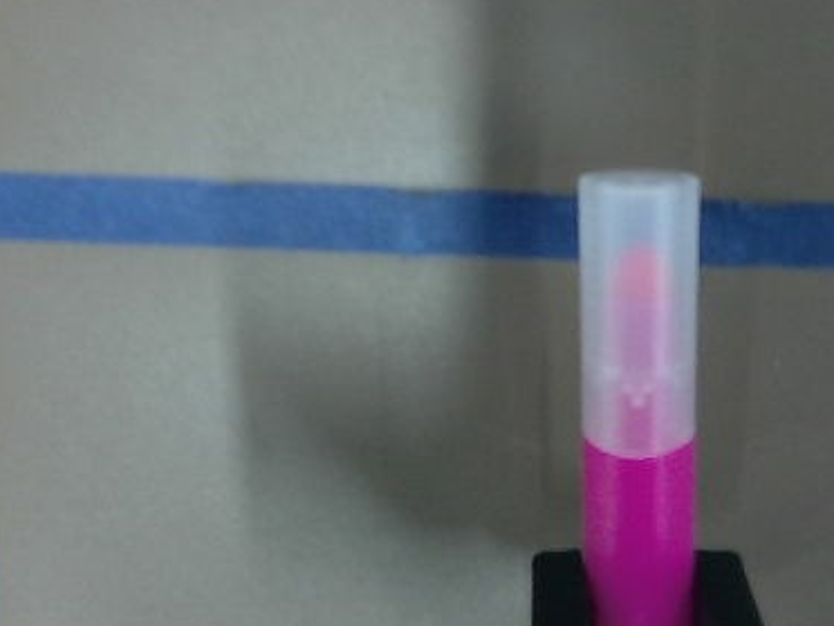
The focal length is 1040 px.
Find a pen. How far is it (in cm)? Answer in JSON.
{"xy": [640, 445], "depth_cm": 14.0}
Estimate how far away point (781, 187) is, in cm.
17.3
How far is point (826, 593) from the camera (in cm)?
18.6
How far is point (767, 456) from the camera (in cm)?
18.0
